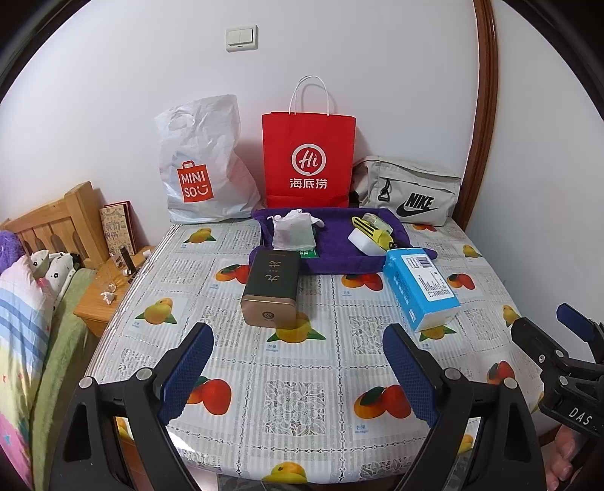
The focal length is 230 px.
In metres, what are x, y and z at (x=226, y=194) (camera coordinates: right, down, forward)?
(-0.171, -0.163, 0.520)

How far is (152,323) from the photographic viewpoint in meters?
0.336

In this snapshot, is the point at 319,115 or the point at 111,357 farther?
the point at 319,115

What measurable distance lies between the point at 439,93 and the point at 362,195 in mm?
462

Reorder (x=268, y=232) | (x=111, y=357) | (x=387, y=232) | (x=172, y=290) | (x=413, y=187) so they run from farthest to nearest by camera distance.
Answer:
(x=413, y=187) → (x=268, y=232) → (x=387, y=232) → (x=172, y=290) → (x=111, y=357)

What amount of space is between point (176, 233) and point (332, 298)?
0.431 m

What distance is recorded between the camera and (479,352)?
0.972 ft

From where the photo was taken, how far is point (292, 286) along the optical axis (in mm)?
341

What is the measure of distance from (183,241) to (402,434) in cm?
58.5

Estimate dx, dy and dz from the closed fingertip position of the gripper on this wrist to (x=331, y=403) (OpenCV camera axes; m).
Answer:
(0.044, 0.149, 0.131)

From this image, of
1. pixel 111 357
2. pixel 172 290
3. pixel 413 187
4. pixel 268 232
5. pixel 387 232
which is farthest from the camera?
pixel 413 187

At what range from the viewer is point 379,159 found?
0.548 meters

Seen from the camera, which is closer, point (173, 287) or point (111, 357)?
point (111, 357)

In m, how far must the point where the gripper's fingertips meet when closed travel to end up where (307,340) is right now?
0.222

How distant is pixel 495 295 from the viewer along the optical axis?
1.317 ft

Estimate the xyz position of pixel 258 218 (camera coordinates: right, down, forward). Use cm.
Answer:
(-9.1, -10.2, 52.8)

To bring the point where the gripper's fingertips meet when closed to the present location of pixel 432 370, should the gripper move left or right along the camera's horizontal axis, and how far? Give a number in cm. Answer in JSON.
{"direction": "right", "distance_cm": 5.1}

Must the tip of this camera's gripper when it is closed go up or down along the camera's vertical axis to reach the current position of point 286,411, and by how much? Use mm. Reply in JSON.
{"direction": "down", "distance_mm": 154}

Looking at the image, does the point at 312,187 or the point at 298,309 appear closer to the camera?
the point at 298,309

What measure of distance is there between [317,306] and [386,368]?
0.157 m

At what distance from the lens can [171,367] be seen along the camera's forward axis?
0.235 ft

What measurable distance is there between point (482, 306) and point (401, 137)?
0.540m

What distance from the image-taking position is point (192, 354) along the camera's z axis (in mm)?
86

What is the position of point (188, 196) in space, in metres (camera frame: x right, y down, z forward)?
(-0.269, -0.161, 0.509)

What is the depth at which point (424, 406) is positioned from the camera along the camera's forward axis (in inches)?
2.48

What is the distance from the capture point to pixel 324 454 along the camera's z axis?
0.672 ft

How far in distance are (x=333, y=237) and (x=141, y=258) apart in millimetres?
706
